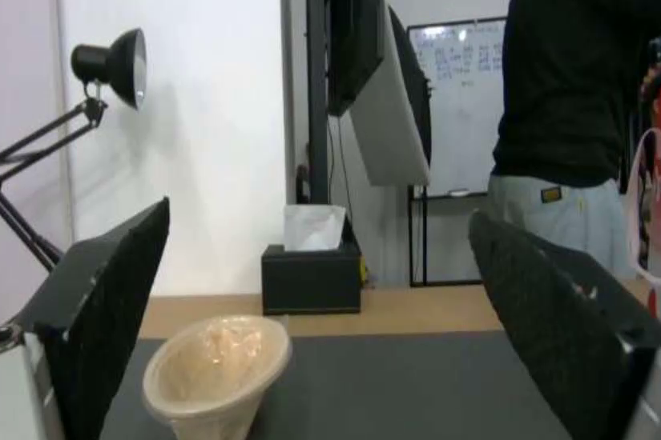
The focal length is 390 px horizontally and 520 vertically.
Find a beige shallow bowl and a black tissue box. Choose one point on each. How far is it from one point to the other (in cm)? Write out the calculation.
Beige shallow bowl: pixel (207, 379), depth ≈ 48.6 cm
Black tissue box: pixel (303, 283), depth ≈ 78.3 cm
Gap across the image ≈ 14.4 cm
Depth gap = 78.3 − 48.6 = 29.7 cm
Total distance = √(gap across the image² + depth gap²) = √(14.4² + 29.7²) = 33.0 cm
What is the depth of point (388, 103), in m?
1.85
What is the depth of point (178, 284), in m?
0.95
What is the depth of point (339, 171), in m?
2.97
